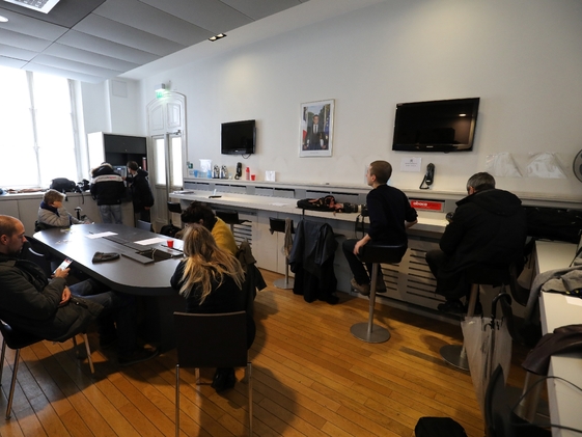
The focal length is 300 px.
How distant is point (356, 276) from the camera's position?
2.90 m

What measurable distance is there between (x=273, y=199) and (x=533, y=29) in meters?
3.15

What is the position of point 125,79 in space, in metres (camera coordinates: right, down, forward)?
(-3.57, -2.99, 6.43)

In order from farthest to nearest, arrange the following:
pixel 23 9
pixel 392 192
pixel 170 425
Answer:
pixel 23 9, pixel 392 192, pixel 170 425

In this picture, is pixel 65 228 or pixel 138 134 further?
pixel 138 134

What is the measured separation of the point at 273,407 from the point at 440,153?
282 centimetres

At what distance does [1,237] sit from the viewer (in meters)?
1.61

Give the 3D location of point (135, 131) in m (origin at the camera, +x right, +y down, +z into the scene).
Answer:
(-3.52, -1.97, 6.77)

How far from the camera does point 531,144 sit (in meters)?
2.78

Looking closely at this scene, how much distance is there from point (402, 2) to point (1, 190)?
6.08 meters

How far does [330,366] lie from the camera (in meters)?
2.31

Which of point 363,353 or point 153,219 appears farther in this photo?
point 153,219

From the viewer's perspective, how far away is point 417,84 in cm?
328

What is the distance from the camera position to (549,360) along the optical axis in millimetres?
1015

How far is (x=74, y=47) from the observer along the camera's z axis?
3.82 metres

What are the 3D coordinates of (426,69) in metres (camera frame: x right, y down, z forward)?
(1.40, -1.55, 3.20)

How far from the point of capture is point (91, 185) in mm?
5266

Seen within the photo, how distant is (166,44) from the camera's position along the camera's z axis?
368 centimetres

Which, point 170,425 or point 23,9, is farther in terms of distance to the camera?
point 23,9

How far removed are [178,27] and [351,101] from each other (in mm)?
2092

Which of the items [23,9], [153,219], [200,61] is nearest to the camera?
[23,9]

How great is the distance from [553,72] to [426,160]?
1180 millimetres

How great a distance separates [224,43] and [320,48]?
5.32 feet
